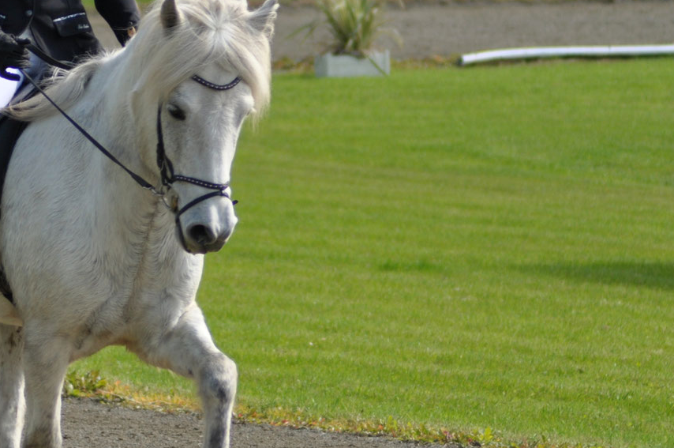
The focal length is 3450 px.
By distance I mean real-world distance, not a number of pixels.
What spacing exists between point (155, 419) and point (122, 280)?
708 cm

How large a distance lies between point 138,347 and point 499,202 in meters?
21.9

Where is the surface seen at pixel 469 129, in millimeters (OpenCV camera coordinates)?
(1580, -1124, 41426)

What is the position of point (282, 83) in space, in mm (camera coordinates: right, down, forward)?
(-774, -1982, 48705)

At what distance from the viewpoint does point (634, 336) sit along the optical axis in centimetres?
2349

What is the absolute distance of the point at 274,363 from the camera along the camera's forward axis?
22.2 meters

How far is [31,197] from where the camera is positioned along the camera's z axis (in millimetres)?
12541

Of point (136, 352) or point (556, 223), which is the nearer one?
point (136, 352)

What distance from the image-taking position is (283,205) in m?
33.6

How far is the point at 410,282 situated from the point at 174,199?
1603 cm

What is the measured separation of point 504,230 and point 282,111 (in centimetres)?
1322

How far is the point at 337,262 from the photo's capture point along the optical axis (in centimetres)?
2872

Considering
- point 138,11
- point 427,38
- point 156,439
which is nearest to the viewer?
point 138,11

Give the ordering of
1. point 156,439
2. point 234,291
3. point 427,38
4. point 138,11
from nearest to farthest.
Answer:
1. point 138,11
2. point 156,439
3. point 234,291
4. point 427,38

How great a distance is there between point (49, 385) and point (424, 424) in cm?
660

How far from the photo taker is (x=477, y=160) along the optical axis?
38259 millimetres

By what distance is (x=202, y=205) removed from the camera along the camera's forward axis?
10806mm

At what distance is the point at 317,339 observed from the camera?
23.6m

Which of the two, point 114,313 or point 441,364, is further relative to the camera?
point 441,364

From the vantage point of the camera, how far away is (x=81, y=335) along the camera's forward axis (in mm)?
12193

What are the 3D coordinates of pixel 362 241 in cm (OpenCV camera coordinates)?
(23, 15, 3036)

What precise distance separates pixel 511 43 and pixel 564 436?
37234mm
